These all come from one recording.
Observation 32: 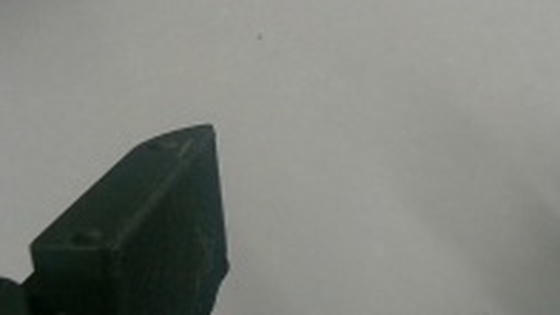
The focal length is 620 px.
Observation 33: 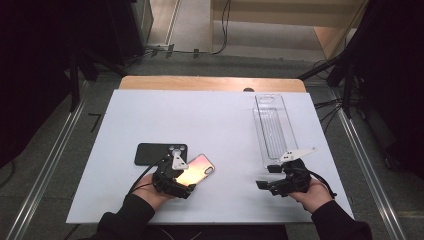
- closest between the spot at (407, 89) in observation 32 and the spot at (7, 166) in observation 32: the spot at (407, 89) in observation 32
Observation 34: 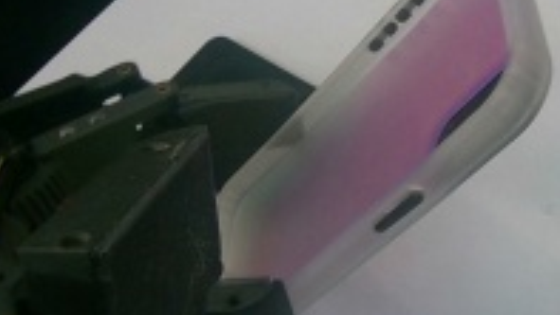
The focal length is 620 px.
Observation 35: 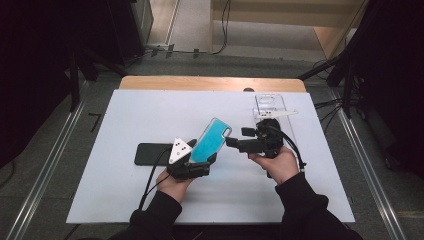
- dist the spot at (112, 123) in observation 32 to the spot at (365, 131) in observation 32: 8 cm
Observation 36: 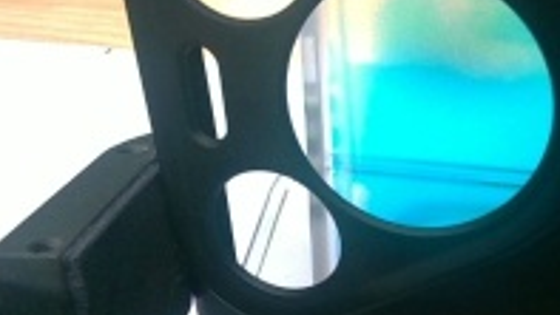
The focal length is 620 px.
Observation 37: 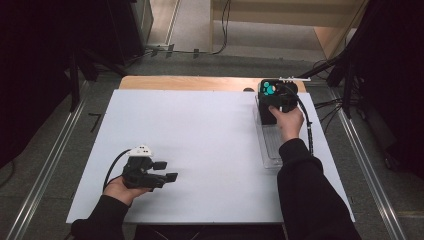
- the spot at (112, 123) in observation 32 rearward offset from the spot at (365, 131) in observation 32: 4 cm
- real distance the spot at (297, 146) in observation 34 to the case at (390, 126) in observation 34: 6 cm
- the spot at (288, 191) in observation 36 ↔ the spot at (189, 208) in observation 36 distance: 14 cm
